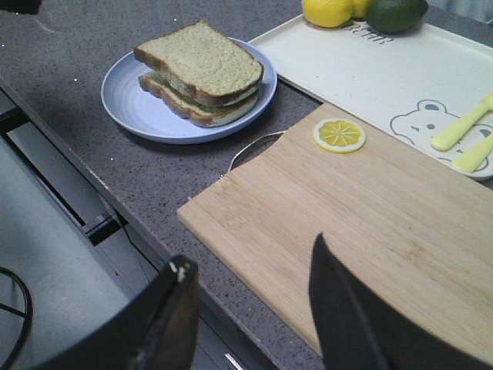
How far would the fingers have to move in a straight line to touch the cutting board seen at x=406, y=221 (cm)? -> About 27.9 centimeters straight-line.
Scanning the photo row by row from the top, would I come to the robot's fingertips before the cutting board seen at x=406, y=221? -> Nope.
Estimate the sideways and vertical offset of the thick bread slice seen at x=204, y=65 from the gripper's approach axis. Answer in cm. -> Shift 5.4 centimeters left and 3.5 centimeters up.
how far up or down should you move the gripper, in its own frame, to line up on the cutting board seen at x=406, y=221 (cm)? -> Move 9.3 centimeters down.
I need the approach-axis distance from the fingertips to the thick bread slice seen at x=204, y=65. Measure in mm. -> Close to 383 millimeters.
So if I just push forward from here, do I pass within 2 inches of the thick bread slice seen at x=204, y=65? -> Nope
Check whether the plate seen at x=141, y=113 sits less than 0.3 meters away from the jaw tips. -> Nope
